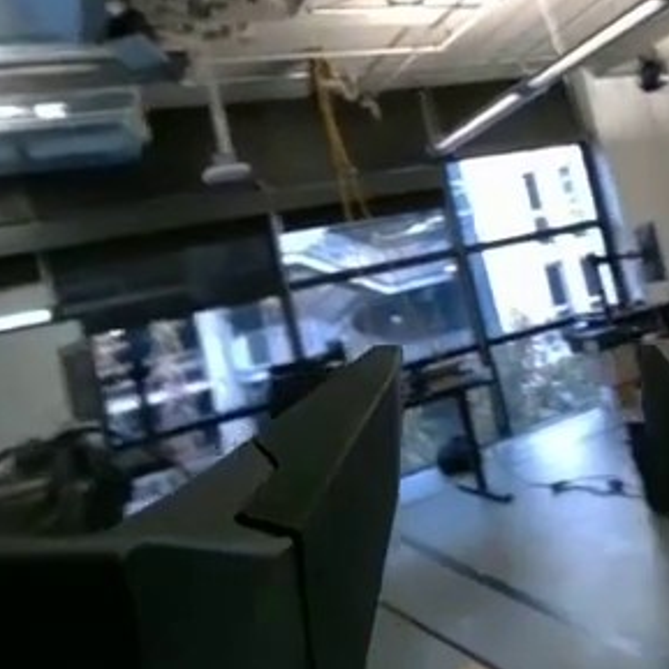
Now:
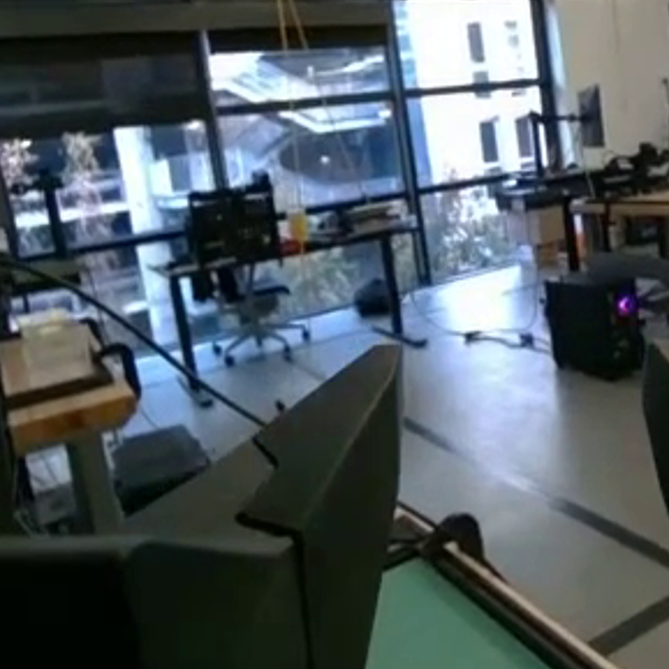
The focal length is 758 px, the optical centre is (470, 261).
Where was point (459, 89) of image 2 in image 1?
[520, 238]
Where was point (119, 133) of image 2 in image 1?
[200, 315]
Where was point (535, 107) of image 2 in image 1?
[596, 247]
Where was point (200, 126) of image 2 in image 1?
[275, 300]
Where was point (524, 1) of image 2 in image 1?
[573, 148]
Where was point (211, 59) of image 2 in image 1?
[282, 237]
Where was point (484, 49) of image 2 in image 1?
[541, 197]
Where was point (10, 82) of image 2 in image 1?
[104, 278]
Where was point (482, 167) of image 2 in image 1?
[552, 311]
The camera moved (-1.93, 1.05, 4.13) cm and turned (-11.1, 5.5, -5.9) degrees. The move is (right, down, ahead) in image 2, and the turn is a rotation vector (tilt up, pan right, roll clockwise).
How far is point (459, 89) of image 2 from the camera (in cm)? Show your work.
Match in image 1: (520, 238)
Lens distortion: small
With the camera's turn undone = (520, 238) rotated by (11.1, -5.5, 5.9) degrees = (457, 90)
Parallax in x = 457 - 459 = -2 px, too small to triangulate
Depth: about 578.9 cm
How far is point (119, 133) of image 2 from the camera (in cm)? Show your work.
Match in image 1: (200, 315)
Lens distortion: small
With the camera's turn undone = (200, 315) rotated by (11.1, -5.5, 5.9) degrees = (115, 133)
Parallax in x = 115 - 119 = -4 px, too small to triangulate
Depth: about 479.1 cm
